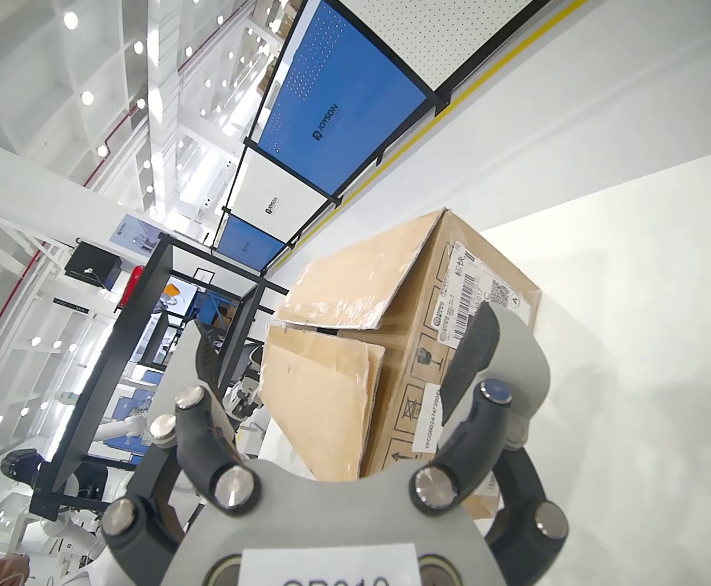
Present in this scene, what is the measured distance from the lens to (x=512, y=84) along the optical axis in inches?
54.48

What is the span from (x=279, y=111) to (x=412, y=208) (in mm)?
1541

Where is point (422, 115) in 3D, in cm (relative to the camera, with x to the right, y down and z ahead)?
(59.0, -144.5, 206.8)

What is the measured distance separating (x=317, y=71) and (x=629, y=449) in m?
2.50

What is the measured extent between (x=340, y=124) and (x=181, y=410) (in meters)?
2.65

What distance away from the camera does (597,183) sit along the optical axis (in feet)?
2.81

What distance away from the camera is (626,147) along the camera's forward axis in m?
0.81

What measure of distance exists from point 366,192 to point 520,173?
1.53 metres

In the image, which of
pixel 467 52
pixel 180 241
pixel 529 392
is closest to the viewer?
pixel 529 392

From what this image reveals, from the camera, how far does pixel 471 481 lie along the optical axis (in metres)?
0.06

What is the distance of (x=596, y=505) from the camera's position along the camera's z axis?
0.19 meters

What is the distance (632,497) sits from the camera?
17.1cm

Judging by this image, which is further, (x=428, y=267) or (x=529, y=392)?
(x=428, y=267)

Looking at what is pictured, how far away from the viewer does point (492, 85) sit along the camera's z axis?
1535 mm

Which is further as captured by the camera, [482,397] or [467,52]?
[467,52]

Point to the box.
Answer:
(333, 355)

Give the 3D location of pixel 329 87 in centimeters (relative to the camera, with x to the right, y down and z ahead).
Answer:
(-15.1, -160.6, 197.9)

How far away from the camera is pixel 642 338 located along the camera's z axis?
0.653 feet
